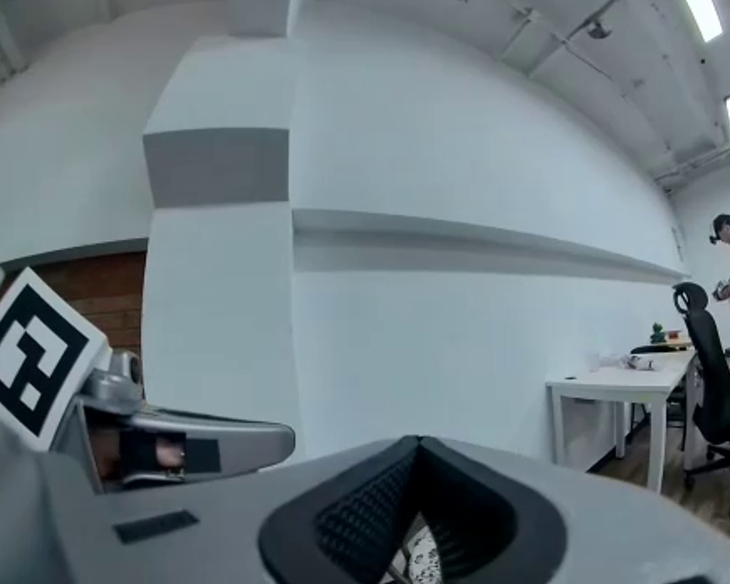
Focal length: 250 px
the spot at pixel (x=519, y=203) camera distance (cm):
106.5
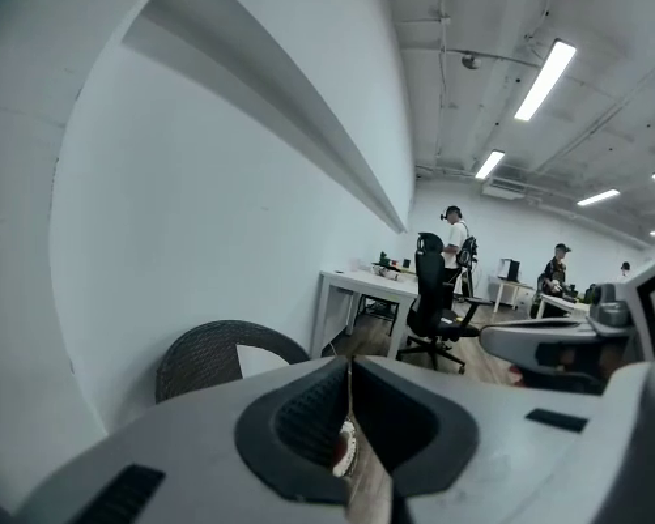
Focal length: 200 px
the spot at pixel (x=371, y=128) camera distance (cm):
112.3
